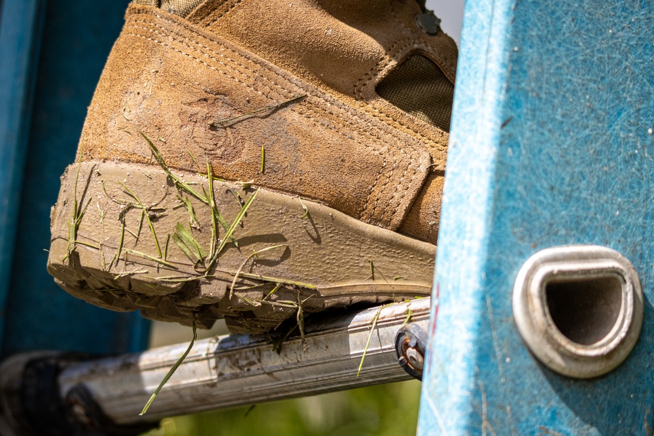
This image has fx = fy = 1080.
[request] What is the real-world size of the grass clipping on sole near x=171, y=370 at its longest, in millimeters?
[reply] It's 53 millimeters long.
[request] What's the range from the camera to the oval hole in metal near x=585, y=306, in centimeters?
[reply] Around 42.5 centimeters.
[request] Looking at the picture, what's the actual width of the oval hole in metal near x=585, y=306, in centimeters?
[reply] Something like 2.9 centimeters.
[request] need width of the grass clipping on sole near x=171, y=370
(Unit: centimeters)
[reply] Best guess: 0.3 centimeters.
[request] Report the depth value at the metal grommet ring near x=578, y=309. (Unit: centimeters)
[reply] 42.7 centimeters from the camera.
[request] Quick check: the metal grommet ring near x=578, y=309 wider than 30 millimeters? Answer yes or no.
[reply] Yes.
